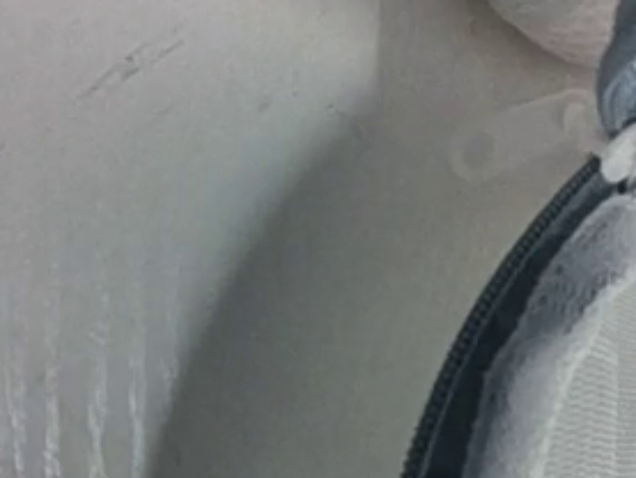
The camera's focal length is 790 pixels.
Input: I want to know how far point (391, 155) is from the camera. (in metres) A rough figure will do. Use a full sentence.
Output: Seen from the camera, point (391, 155) lies at a depth of 0.10 m.
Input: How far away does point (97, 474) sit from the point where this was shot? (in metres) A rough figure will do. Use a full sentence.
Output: The photo places point (97, 474) at a depth of 0.07 m.
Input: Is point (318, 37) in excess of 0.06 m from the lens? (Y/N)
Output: Y.
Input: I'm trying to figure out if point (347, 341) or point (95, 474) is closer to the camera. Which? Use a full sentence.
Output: Of point (347, 341) and point (95, 474), nearest the camera position is point (95, 474).
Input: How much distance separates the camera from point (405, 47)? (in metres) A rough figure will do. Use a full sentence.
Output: The depth of point (405, 47) is 0.10 m.
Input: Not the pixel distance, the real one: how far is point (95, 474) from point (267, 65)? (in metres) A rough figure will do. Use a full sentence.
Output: The distance of point (95, 474) from point (267, 65) is about 0.05 m.
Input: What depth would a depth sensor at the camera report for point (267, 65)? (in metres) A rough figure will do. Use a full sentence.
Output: The photo places point (267, 65) at a depth of 0.09 m.
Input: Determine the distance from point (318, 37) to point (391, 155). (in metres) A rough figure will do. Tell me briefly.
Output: Straight-line distance, point (318, 37) to point (391, 155): 0.02 m.
